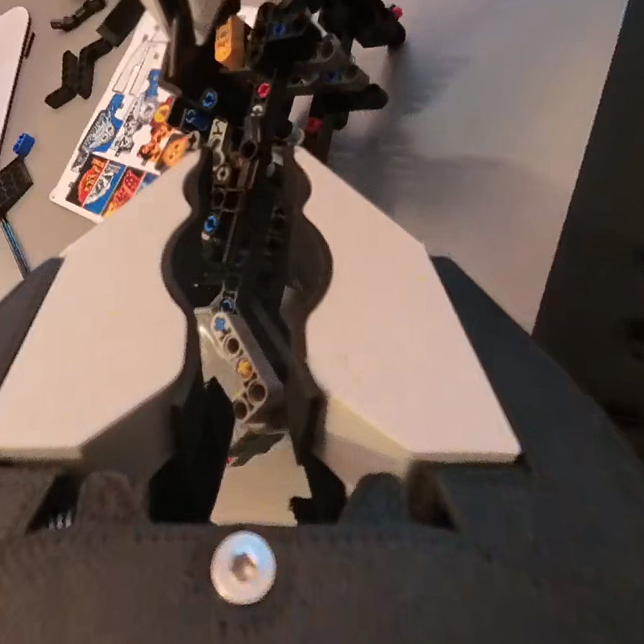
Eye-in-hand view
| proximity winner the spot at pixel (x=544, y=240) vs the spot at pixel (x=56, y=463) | The spot at pixel (x=56, y=463). |
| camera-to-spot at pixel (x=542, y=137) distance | 18.5 centimeters. |
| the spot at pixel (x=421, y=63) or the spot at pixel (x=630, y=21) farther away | The spot at pixel (x=421, y=63). |
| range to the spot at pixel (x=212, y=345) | 16.4 centimeters. |
